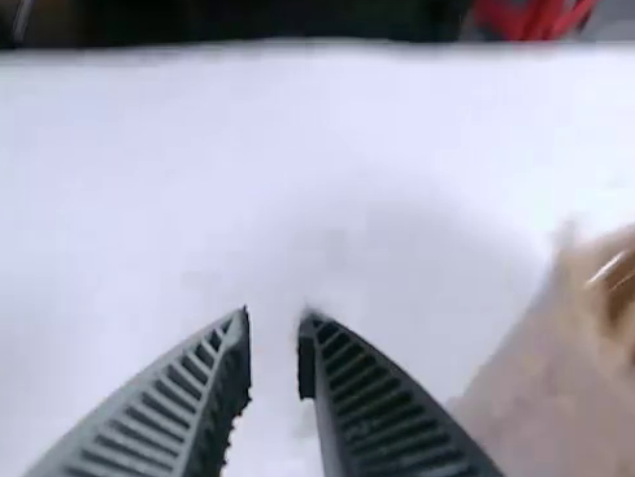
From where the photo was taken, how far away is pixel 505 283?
0.988 feet

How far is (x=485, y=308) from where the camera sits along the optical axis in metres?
0.296

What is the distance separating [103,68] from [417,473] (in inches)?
11.33

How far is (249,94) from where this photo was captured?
1.043 feet

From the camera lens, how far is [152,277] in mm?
276

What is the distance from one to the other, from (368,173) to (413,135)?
0.113ft

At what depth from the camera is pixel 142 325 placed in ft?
0.880

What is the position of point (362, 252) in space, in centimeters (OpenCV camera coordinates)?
(2.2, 0.7, 29.4)

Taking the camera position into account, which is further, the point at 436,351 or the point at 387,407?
the point at 436,351

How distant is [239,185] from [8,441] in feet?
0.502

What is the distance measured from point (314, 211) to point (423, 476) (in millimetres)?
218

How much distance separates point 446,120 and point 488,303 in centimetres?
10.0

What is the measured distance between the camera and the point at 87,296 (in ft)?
0.882

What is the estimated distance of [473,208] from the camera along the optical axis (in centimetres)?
30.9

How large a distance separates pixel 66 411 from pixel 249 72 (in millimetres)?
194

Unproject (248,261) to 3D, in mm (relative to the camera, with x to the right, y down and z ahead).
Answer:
(-33, 11, 285)

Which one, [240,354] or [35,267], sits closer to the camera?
[240,354]

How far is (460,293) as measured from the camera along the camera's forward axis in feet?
0.972

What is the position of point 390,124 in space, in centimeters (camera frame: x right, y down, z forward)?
(3.9, -6.2, 31.9)

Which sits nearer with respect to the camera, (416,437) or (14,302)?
(416,437)

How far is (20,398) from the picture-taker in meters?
0.251
